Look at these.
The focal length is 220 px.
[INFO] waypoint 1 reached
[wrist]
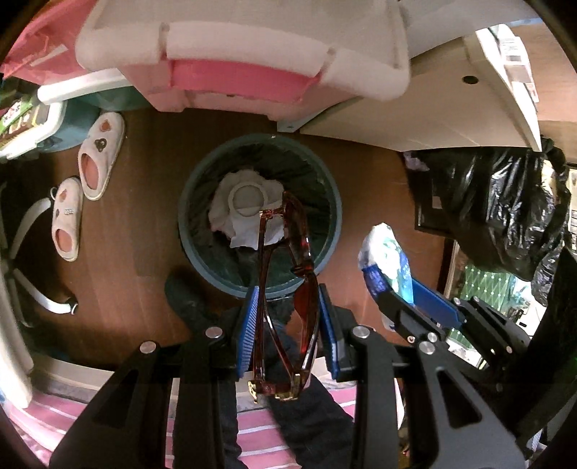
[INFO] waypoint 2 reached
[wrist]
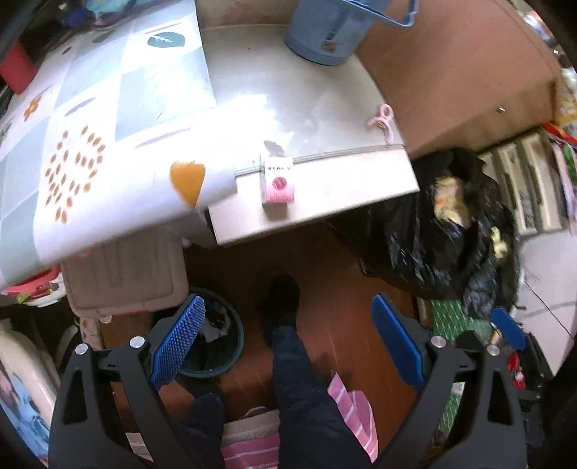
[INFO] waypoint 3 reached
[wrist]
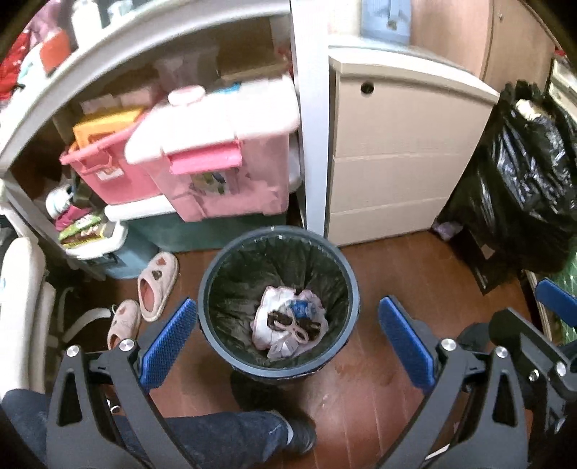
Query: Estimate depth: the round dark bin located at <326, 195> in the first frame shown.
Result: 383 mm
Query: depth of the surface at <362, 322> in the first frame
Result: 848 mm
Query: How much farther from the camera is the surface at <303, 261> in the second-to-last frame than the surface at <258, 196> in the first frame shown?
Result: 364 mm
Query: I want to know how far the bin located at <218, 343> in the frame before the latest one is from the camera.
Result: 666 mm
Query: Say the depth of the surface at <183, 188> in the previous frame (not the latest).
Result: 135 mm
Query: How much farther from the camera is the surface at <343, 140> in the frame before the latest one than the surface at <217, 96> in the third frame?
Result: 48 mm
